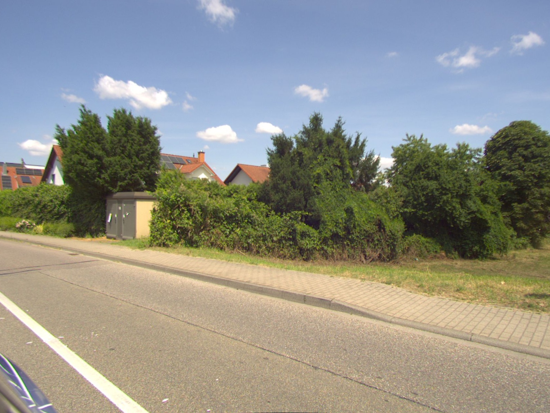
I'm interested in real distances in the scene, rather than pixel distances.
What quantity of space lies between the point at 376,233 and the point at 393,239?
4.32ft

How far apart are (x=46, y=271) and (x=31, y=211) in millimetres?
19333

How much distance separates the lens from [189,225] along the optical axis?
13.4 meters

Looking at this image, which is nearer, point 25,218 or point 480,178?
point 480,178

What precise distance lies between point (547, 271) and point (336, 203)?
1319cm

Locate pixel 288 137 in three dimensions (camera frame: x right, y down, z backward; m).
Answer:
(0.80, -3.75, -19.23)

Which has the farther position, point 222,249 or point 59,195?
point 59,195

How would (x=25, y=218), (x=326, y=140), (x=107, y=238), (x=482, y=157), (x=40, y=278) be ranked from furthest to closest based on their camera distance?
(x=482, y=157)
(x=25, y=218)
(x=326, y=140)
(x=107, y=238)
(x=40, y=278)

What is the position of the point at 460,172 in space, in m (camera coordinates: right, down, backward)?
(12.42, -2.23, -22.50)

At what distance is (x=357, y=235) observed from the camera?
17.9 meters

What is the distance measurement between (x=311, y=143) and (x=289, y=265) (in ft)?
26.5

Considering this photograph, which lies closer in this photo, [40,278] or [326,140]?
[40,278]

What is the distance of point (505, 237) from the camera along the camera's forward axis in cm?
2329

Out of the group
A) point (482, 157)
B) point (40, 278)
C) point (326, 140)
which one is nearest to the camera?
point (40, 278)

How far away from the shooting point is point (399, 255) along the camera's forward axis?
1969 centimetres

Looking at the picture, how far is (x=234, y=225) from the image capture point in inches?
578

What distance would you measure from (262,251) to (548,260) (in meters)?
21.6

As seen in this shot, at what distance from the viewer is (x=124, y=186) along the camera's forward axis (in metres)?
16.9

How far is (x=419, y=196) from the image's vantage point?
23.4 metres

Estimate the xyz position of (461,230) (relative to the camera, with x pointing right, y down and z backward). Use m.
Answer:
(13.65, 1.68, -24.53)

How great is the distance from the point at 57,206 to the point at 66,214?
824 millimetres

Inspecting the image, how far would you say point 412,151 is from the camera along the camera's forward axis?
2827 centimetres

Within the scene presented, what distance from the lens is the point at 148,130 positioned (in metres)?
17.6
